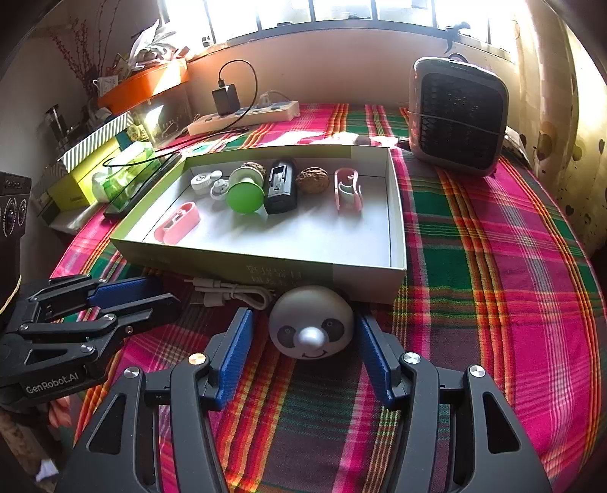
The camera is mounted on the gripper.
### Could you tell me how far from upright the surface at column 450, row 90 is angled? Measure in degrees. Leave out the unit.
7

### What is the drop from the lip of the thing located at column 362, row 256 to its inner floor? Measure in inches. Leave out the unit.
1.4

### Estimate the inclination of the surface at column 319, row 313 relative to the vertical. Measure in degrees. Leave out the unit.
58

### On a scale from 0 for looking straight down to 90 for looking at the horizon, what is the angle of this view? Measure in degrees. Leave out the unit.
43

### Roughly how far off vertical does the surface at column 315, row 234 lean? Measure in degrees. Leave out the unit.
89

